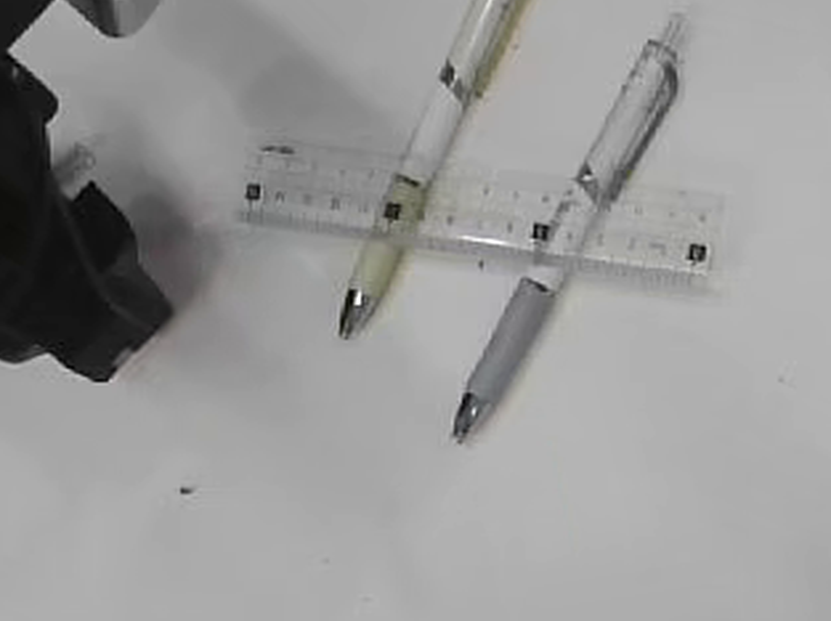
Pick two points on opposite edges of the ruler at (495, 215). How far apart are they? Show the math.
True size ≈ 15.9 cm
Opposite edges: (248, 184), (717, 243)
Size in pixels = √((717 - 248)² + (243 - 184)²) = 473 px
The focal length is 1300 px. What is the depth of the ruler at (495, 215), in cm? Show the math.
Depth = focal length × true size / size in pixels = 1300 × 15.9 / 473 = 43.7 cm
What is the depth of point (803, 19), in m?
0.401
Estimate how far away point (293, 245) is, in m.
0.437
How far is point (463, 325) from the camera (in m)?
0.418
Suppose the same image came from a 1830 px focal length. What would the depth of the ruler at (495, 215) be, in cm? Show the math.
Depth = focal length × true size / size in pixels = 1830 × 15.9 / 473 = 61.5 cm
